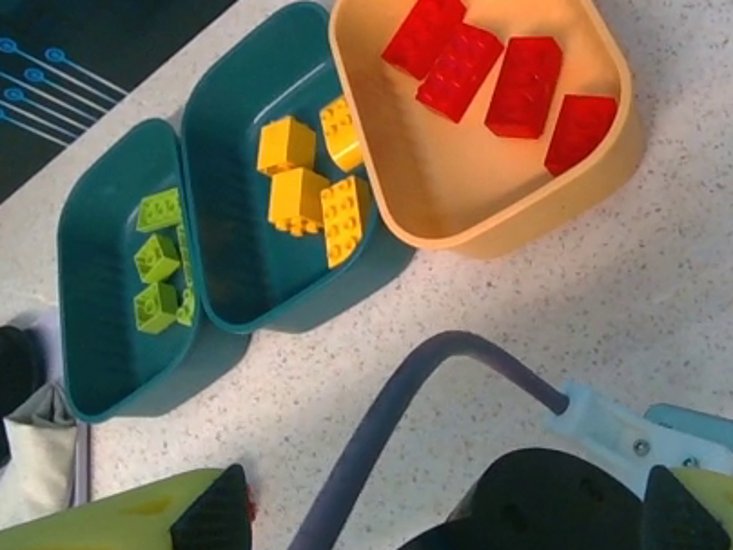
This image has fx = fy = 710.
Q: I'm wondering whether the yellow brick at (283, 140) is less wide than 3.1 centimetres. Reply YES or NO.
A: NO
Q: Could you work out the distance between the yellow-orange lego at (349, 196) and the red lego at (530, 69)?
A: 15.7 centimetres
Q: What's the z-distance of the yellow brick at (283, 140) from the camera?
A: 55.1 centimetres
